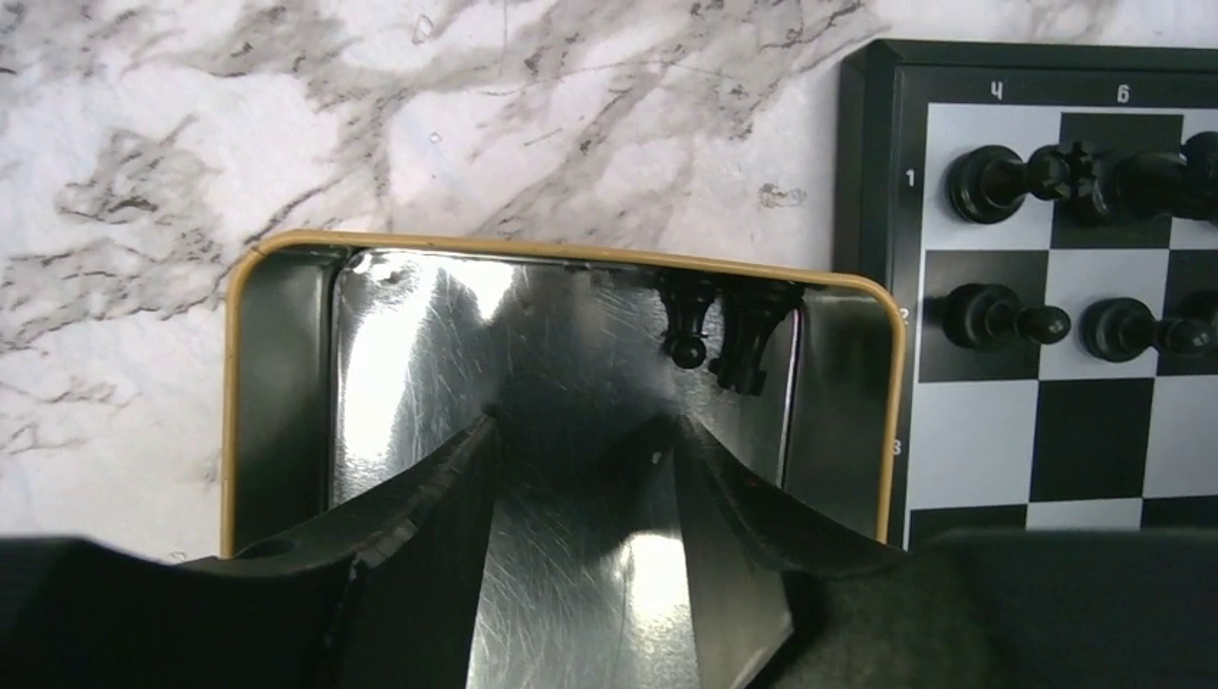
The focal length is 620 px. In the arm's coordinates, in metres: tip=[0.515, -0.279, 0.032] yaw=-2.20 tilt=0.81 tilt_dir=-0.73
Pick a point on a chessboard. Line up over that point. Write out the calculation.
Chessboard: at (1026, 214)
Spot straight below the gripper: (582, 424)
Offset right in the picture ≈ 0.104 m
Offset up in the picture ≈ 0.051 m
Picture right, in the arm's axes = (cos(yaw), sin(yaw)) = (cos(-2.20), sin(-2.20)) = (-0.589, -0.808)
Picture up, in the arm's axes = (-sin(yaw), cos(yaw)) = (0.808, -0.589)
Move = offset right × picture right + offset up × picture up = 0.104 × (-0.589, -0.808) + 0.051 × (0.808, -0.589) = (-0.020, -0.114) m
New position = tip + move = (0.515, -0.279) + (-0.020, -0.114) = (0.495, -0.393) m
Distance to move = √((-0.020)² + (-0.114)²) = 0.116 m
Lined up before moving (within 0.02 m)? 0.116 ≥ 0.02, so no
